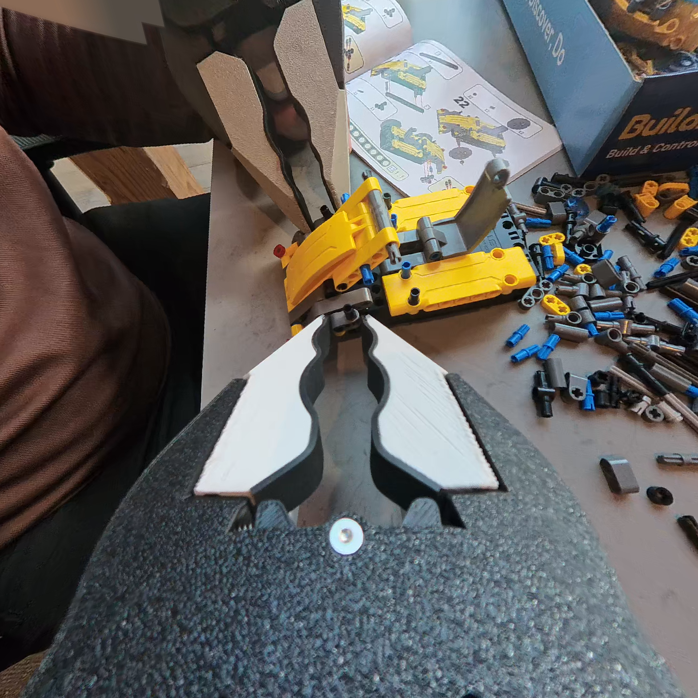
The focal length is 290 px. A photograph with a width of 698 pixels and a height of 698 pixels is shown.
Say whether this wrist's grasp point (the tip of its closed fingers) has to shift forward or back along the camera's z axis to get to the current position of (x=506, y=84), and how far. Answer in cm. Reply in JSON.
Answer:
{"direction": "forward", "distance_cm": 9.5}

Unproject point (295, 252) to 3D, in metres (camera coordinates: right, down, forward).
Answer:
(-0.030, -0.054, 0.163)

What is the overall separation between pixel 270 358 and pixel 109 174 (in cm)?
99.9

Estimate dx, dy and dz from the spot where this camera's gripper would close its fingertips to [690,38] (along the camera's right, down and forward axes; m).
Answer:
(0.247, -0.210, 0.059)

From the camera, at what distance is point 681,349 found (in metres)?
0.144

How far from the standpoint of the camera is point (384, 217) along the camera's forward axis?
13.0 centimetres

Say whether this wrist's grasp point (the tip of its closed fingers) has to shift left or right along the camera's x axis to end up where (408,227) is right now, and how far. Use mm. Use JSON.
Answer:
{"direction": "right", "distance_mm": 34}

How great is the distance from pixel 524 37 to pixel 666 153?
17.1 centimetres

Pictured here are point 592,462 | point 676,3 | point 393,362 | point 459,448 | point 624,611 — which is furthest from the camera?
point 676,3

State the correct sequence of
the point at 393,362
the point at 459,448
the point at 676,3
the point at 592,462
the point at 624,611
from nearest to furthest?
the point at 624,611
the point at 459,448
the point at 393,362
the point at 592,462
the point at 676,3

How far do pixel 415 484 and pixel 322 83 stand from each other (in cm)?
18.8

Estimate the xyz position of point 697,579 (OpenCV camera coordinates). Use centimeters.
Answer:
(14.2, 9.4, 12.0)

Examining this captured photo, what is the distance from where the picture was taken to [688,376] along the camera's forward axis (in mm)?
144

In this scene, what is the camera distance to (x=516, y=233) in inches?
6.31

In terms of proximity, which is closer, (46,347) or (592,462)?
(592,462)

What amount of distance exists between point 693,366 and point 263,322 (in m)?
0.233

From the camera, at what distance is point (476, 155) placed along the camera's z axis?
22.1 cm

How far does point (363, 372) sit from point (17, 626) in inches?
13.18

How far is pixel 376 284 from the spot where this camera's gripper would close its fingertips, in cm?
2.6

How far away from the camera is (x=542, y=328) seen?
167 millimetres

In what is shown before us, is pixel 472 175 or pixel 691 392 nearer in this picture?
pixel 691 392

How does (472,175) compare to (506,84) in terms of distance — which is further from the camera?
(506,84)

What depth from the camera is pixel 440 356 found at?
16.8 cm

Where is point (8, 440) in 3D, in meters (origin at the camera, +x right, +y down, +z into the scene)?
(-0.226, 0.061, 0.195)

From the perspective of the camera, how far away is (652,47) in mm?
231

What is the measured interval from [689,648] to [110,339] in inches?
15.28

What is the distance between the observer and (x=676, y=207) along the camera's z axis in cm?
17.8
